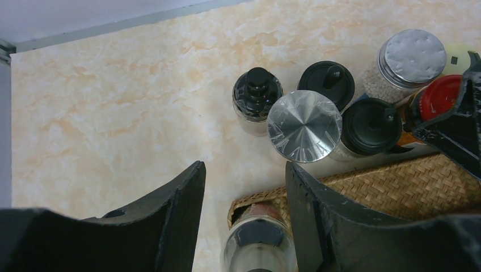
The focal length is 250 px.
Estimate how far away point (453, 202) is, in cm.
34.4
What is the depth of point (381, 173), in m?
0.358
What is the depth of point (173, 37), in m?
0.426
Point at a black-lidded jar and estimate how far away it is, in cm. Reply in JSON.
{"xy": [257, 88], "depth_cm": 25.6}
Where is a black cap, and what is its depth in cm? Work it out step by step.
Pixel: (326, 79)
Edge pixels: (305, 70), (353, 94)
Span in the image = sqrt((353 - 305)**2 + (94 - 70)**2) = 54 px
True span ~ 5.9 cm
Distance = focal length * true span / span in the image = 250 * 5.9 / 54 = 27.3 cm
